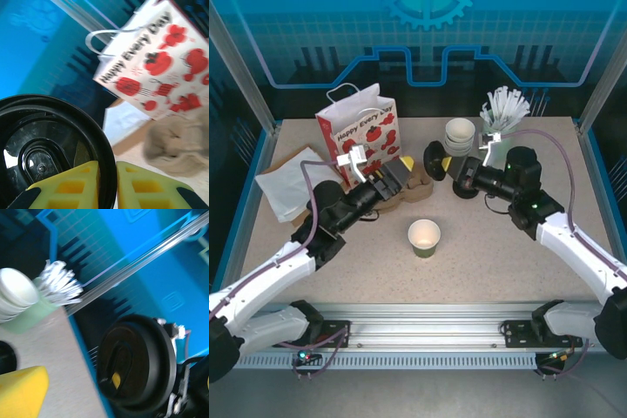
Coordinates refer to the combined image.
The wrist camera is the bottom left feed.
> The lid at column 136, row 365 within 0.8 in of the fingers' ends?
No.
